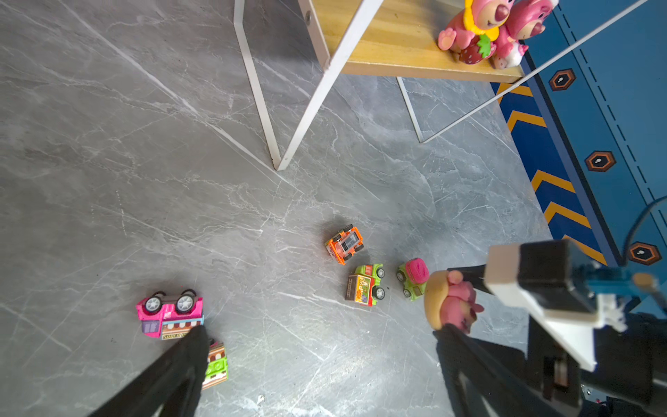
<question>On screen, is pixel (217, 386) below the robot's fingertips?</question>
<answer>yep</answer>
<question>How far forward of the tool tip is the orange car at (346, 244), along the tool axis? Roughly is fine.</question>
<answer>16cm</answer>
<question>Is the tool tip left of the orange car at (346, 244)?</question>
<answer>yep</answer>
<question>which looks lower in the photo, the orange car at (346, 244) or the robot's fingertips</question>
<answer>the robot's fingertips</answer>
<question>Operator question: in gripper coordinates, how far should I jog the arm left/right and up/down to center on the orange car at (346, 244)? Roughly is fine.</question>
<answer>right by 3cm / down by 7cm</answer>
